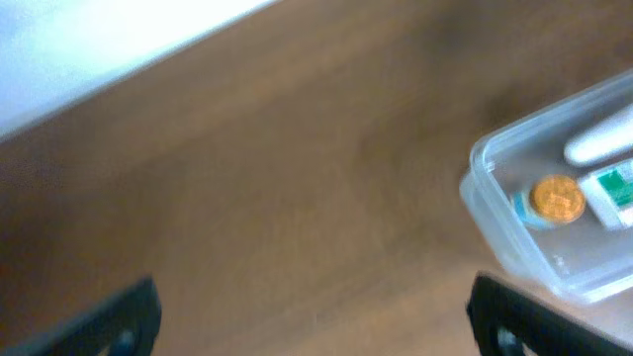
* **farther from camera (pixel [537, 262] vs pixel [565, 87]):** pixel [565, 87]
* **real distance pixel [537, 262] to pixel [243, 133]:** 33.0 centimeters
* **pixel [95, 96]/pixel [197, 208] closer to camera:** pixel [197, 208]
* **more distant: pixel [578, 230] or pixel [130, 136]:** pixel [130, 136]
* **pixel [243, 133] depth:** 40.7 centimeters
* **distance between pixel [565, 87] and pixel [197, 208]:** 44.5 centimeters
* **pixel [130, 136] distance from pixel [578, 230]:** 53.8 centimeters
